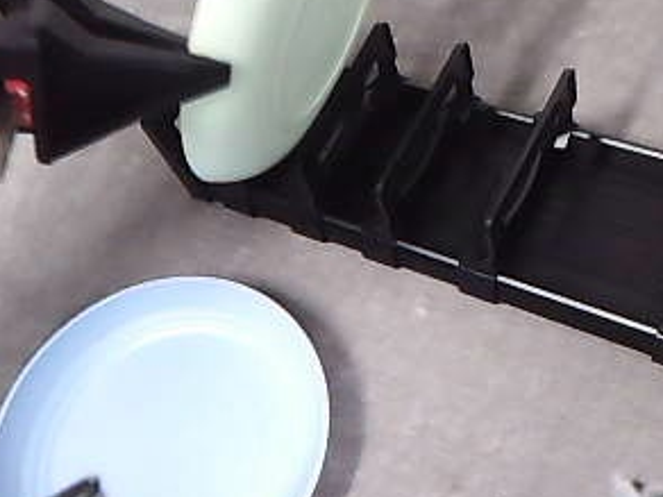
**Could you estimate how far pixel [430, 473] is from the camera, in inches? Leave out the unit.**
20.9

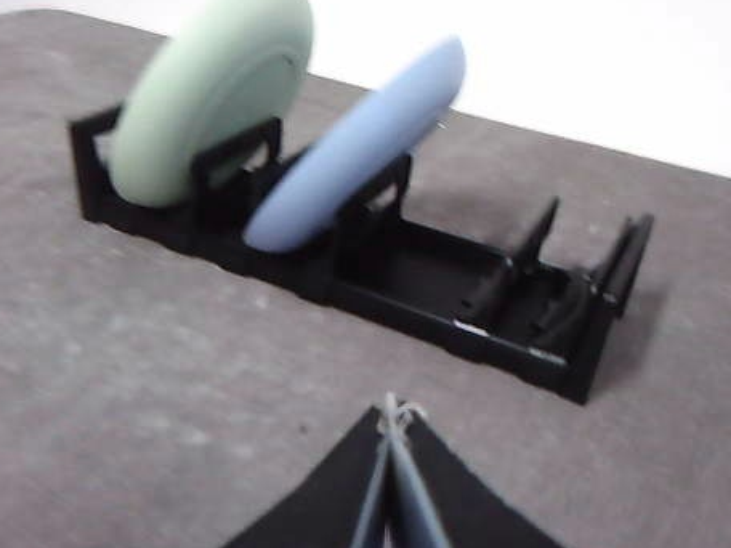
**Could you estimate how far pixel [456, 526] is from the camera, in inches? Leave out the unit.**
3.4

